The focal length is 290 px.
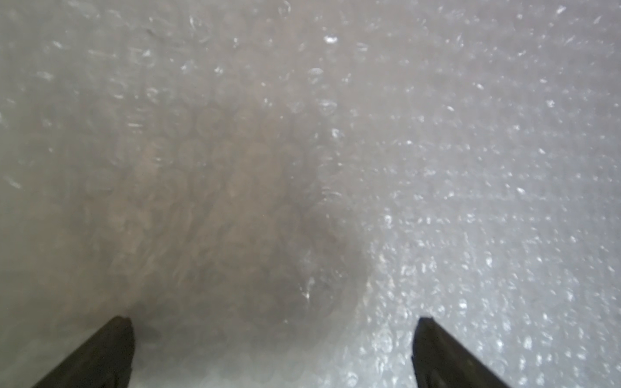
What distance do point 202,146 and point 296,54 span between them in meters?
0.044

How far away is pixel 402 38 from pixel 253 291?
0.103 meters

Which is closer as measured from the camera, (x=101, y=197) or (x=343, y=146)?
(x=101, y=197)

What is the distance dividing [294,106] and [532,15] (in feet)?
0.364

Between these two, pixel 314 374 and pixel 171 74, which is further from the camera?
pixel 314 374

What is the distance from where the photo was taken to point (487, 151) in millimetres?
131

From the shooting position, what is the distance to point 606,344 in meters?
0.172

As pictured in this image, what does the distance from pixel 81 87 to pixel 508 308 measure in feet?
0.608

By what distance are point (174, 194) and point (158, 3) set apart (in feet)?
0.184

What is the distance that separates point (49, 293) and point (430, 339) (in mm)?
115

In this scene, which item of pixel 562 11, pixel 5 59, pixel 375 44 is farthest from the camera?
pixel 562 11

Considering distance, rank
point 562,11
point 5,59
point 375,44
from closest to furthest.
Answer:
point 5,59 < point 375,44 < point 562,11

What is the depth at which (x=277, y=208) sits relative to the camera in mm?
103

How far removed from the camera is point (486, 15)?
12.2 centimetres

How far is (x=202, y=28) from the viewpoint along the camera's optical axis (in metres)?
0.086

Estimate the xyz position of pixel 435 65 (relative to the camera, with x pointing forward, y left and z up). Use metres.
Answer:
(0.117, -0.048, 0.047)

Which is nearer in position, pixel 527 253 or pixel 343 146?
pixel 343 146

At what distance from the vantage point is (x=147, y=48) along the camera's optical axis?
0.081 m

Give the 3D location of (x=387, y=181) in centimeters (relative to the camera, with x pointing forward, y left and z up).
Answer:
(11.7, -2.9, 0.5)

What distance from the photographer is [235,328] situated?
0.341 feet

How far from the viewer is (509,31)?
0.127 m

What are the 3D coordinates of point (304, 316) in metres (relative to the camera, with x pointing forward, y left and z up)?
(0.113, 0.003, -0.042)

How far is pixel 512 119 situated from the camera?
13.3 cm
